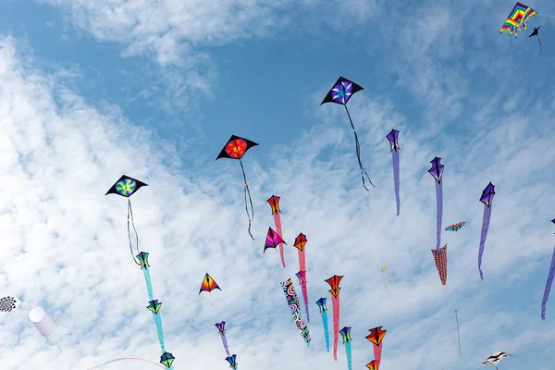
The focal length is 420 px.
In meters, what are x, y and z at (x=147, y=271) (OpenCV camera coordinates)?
(-6.32, 4.20, 20.31)

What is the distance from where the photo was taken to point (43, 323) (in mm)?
17562

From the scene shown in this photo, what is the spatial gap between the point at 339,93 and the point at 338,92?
4.4 inches

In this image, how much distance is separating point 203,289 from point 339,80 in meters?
14.6

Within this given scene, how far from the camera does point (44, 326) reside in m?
17.7

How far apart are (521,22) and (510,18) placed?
558 mm

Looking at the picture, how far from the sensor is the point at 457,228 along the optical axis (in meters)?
24.5

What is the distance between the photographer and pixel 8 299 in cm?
1725

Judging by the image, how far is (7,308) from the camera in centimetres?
1717

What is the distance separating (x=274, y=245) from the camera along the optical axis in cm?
2266

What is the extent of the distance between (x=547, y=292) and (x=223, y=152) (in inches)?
695

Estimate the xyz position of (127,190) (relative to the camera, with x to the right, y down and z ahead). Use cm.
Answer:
(-673, 23, 1870)

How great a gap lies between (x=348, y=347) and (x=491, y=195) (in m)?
12.8

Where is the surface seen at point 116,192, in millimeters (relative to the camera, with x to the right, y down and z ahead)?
(-7220, 352, 18688)

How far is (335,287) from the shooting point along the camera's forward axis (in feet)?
76.0

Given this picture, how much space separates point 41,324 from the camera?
57.4ft

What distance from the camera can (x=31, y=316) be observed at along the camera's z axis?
57.2ft

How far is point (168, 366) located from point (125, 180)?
1291cm
